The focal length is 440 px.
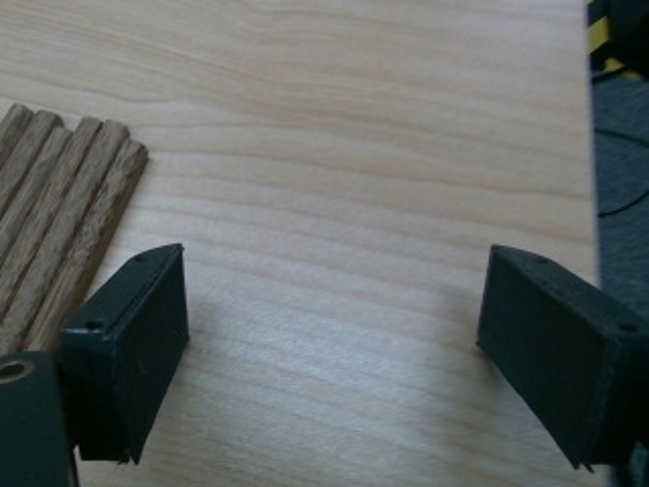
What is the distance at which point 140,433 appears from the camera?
0.07 meters

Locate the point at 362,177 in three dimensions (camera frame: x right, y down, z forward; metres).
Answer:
(0.011, -0.019, 0.128)

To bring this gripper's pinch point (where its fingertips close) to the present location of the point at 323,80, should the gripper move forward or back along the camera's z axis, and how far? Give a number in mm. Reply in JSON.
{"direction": "forward", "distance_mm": 30}

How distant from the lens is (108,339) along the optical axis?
5.9 centimetres

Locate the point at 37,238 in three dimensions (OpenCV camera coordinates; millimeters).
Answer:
(-72, -1, 105)

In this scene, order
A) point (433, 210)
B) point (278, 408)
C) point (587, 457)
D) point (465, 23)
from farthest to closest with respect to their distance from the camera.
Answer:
point (465, 23)
point (433, 210)
point (278, 408)
point (587, 457)

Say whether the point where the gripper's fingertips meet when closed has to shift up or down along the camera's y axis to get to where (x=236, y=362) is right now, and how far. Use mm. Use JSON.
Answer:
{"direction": "down", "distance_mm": 22}

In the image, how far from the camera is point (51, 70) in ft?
0.45

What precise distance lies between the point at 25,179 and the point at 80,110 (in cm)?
3.0

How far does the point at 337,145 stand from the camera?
0.434 ft

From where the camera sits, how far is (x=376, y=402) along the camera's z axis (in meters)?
0.10

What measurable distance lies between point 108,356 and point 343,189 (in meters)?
0.08

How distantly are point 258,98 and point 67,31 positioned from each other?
73 mm

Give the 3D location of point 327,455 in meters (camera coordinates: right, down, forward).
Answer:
(0.001, 0.046, 0.096)

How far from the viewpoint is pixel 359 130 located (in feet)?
0.44

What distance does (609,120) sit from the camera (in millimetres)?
1077

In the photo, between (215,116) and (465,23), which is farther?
(465,23)

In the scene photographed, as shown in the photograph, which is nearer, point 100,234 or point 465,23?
point 100,234

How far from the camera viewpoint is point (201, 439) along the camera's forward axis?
0.10 meters

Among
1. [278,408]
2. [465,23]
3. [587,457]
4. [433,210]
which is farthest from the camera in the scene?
[465,23]

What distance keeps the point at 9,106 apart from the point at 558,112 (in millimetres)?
173

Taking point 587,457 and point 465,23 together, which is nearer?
point 587,457

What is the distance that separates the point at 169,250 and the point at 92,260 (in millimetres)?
37

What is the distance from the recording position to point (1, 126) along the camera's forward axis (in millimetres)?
121

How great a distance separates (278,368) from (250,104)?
81 millimetres

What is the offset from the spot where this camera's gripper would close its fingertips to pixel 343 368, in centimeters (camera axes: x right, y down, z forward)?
(0.3, 2.3, -0.8)

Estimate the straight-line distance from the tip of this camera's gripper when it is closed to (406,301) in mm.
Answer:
21
